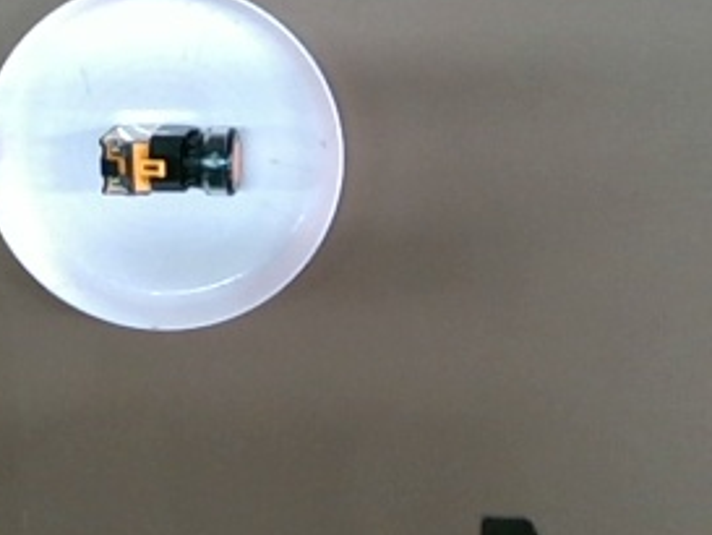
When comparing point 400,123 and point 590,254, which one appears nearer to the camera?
point 400,123

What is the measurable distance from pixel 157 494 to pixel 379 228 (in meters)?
0.203

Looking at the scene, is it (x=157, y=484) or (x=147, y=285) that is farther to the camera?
(x=157, y=484)

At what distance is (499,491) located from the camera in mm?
612

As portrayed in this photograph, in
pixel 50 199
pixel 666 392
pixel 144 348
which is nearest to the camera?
pixel 50 199

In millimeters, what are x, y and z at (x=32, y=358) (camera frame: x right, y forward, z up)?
(-180, 555, -51)

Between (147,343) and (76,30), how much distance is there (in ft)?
0.579

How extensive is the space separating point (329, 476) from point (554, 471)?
13.0 centimetres

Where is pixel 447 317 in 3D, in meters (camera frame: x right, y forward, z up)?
(0.049, 0.571, -0.027)

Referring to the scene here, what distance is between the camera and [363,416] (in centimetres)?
58.7

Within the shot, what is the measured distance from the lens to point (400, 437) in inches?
23.37

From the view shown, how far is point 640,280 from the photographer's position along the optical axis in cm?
57.5

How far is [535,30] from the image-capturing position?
1.711ft

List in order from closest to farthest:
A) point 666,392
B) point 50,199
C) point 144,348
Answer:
point 50,199
point 144,348
point 666,392

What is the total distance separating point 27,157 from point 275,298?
153mm

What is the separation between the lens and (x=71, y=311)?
1.799ft

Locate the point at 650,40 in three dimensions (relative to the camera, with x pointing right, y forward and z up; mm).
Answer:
(152, 530, 118)

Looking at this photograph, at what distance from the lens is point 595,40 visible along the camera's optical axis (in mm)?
527

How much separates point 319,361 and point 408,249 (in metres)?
0.081

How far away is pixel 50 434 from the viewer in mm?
571

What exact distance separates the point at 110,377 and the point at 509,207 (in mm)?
239

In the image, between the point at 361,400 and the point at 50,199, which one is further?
the point at 361,400

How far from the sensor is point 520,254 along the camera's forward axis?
0.563m
